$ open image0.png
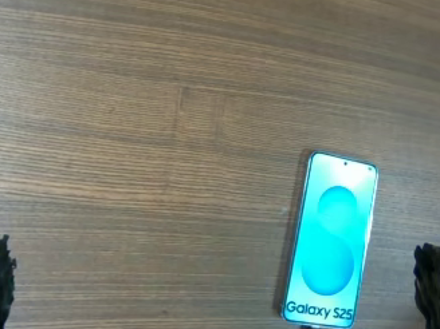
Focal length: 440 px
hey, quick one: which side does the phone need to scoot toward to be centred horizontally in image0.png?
Left.
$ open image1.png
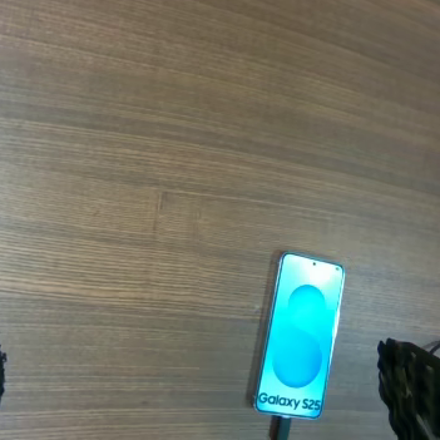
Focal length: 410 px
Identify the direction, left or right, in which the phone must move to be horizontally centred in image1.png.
Left.
